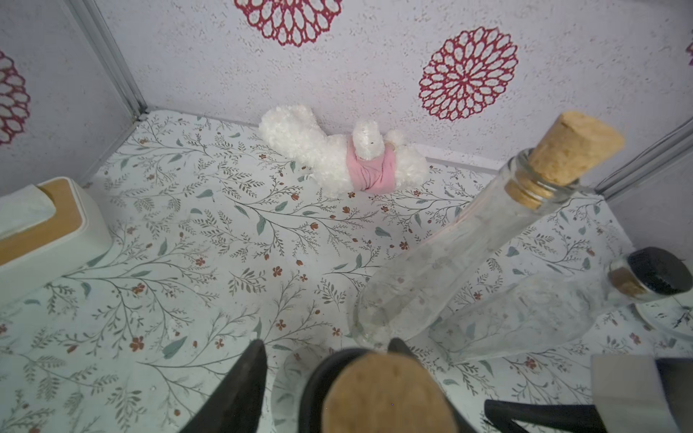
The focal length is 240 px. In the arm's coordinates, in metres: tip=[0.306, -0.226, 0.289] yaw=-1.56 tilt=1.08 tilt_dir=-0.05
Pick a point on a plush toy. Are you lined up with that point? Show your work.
Plush toy: pixel (338, 158)
Going straight down, the gripper lands at: (330, 350)
Gap right in the image ≈ 0.036 m
Gap up in the image ≈ 0.305 m
Image right, in the arm's axes = (cos(yaw), sin(yaw)) = (cos(-1.56), sin(-1.56)) = (0.011, -1.000)
Image up, in the arm's axes = (-sin(yaw), cos(yaw)) = (1.000, 0.011)
Move = gap right × image right + gap up × image up = 0.036 × (0.011, -1.000) + 0.305 × (1.000, 0.011) = (0.305, -0.033) m
New position = tip + move = (0.306, -0.226) + (0.305, -0.033) = (0.611, -0.259) m
Distance to move = √(0.305² + (-0.033)²) = 0.307 m
Lined up (within 0.02 m)? 0.307 ≥ 0.02, so no
